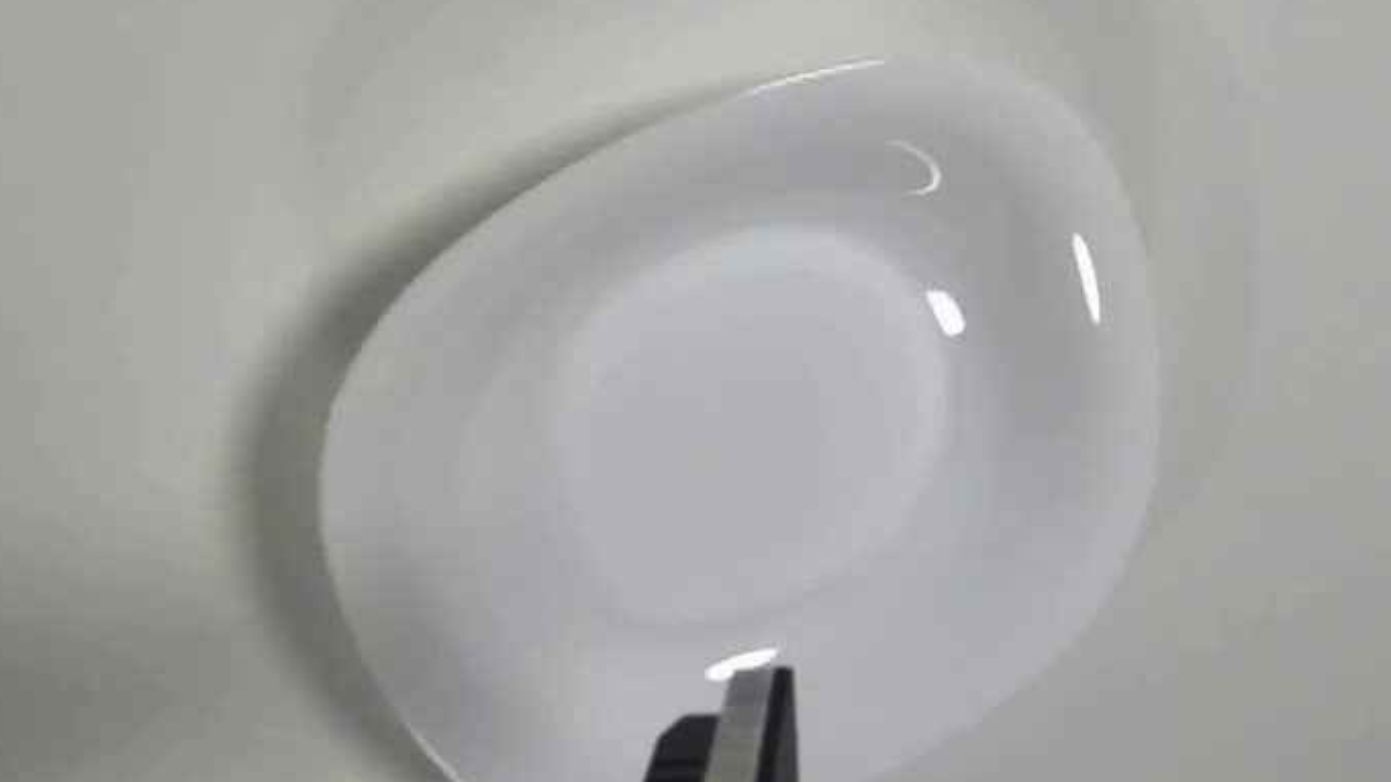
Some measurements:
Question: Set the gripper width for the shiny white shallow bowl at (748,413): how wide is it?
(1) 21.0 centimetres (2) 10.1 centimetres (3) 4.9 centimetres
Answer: (1) 21.0 centimetres

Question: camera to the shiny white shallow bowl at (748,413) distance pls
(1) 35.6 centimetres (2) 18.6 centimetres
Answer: (1) 35.6 centimetres

